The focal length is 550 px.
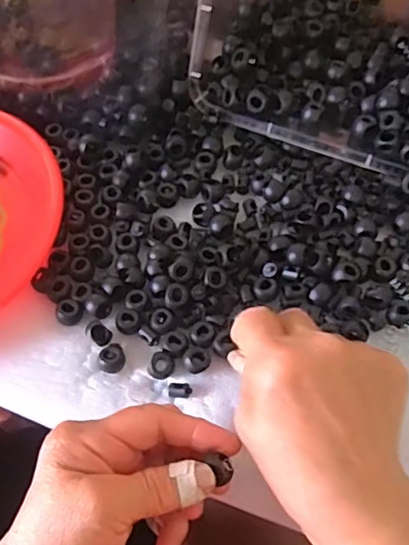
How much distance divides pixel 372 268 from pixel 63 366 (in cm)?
21.8

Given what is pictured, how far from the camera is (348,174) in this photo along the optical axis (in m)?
0.432

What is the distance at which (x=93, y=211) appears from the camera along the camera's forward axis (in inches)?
15.95

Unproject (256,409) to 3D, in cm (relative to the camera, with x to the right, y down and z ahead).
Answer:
(2.4, 6.6, 25.5)

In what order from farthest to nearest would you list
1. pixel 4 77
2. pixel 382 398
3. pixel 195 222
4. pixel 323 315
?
pixel 4 77 → pixel 195 222 → pixel 323 315 → pixel 382 398

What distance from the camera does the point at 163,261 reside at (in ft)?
1.244

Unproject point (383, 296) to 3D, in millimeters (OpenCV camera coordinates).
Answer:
(117, 20, 376)

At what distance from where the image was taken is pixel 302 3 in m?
0.481

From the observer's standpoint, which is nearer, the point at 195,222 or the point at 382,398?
the point at 382,398

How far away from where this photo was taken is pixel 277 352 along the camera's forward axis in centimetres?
25.5

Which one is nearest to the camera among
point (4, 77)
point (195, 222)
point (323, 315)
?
point (323, 315)

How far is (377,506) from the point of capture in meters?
0.237

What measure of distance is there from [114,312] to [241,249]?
9.6 centimetres

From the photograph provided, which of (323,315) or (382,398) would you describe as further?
(323,315)

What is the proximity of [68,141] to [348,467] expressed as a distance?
0.323m

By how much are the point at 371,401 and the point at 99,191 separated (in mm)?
257

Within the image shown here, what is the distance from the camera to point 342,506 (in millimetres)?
235

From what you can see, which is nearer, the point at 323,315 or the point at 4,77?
the point at 323,315

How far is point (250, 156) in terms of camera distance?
0.442m

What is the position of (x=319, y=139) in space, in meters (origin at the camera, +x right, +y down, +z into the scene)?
(0.085, -0.096, 0.448)

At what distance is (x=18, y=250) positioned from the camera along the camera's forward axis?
0.385 meters

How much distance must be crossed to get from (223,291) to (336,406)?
0.456 feet

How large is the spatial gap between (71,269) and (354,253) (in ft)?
0.646
